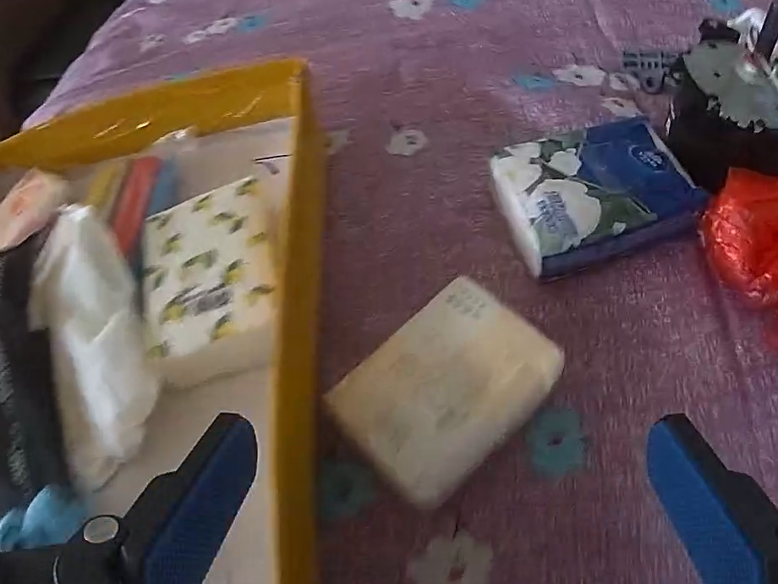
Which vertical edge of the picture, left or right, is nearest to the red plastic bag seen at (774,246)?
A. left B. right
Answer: B
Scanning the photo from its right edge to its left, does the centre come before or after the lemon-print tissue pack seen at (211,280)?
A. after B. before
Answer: B
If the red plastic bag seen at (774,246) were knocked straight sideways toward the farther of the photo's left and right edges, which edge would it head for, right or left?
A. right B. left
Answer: B
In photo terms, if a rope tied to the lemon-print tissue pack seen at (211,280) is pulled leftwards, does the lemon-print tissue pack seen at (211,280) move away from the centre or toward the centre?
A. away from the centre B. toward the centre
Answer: A
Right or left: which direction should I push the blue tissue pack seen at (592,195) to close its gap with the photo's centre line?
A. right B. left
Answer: B
